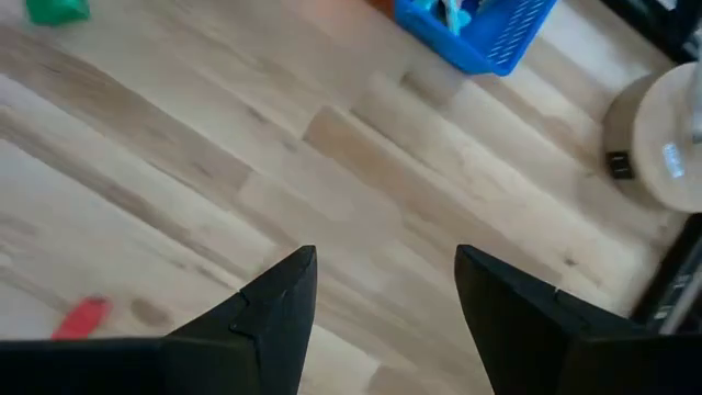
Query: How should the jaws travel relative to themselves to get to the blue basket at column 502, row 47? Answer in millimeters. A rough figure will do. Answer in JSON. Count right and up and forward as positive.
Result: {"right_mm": 115, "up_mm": 70, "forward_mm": 237}
